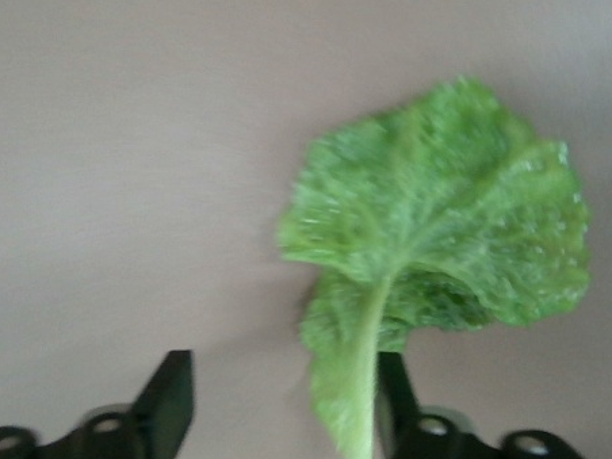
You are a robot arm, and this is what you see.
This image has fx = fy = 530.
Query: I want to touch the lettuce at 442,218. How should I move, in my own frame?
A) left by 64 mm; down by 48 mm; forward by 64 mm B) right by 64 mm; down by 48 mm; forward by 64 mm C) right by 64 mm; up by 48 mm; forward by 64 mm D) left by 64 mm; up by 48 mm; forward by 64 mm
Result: C)
